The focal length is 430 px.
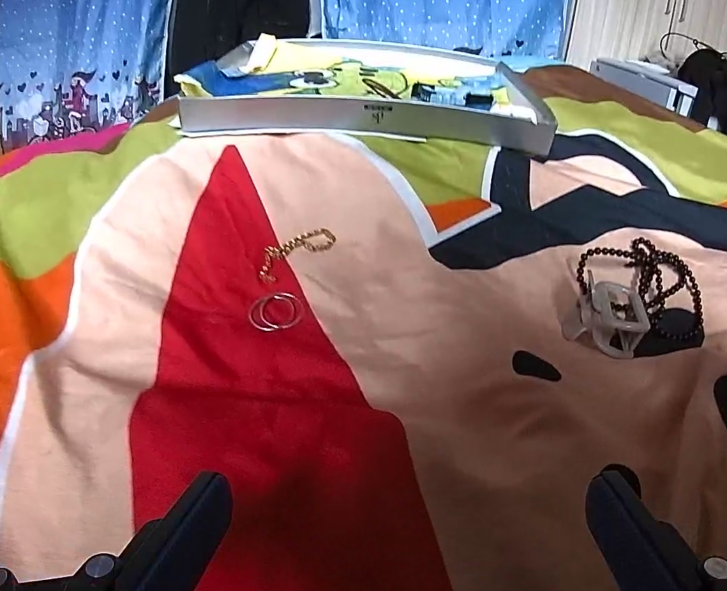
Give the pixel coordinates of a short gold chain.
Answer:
[290, 245]

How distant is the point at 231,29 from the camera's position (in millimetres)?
931

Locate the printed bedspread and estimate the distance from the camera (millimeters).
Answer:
[333,441], 170 millimeters

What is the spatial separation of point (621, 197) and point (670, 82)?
73.1 cm

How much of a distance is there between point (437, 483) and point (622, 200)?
32.6 centimetres

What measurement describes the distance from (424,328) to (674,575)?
21.0cm

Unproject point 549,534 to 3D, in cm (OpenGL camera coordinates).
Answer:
(7.0, -8.9, -13.3)

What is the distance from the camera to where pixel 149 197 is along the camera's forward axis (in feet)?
1.012

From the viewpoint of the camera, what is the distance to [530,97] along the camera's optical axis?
42.3cm

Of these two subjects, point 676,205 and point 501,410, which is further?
point 676,205

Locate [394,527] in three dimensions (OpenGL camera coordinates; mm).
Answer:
(10, -84, -139)

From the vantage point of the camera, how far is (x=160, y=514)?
137 mm

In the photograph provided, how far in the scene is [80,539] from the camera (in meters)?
0.123

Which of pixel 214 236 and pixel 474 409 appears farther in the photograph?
pixel 214 236

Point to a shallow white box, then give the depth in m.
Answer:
[368,120], 0.351 m

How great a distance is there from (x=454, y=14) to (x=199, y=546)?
1.191 m

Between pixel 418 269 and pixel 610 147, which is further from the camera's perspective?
pixel 610 147

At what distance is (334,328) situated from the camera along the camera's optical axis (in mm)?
267

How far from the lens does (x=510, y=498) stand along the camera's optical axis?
0.146 m

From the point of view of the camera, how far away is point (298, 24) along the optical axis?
1.037 m
